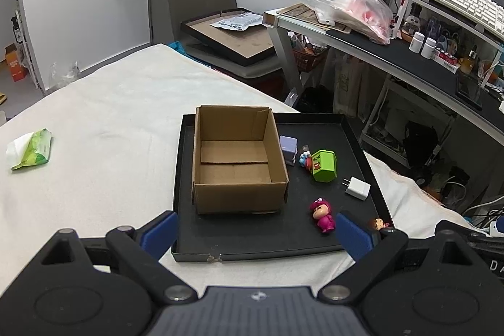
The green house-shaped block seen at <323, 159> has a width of 5 cm.
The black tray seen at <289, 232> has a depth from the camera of 45 cm.
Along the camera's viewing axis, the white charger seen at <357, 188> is 51 cm out.
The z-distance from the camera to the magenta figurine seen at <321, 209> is 45 cm.
